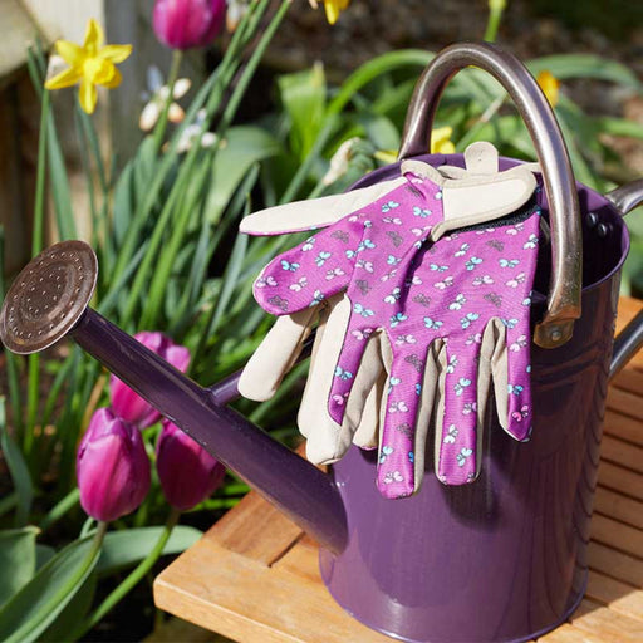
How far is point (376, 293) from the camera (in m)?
0.836
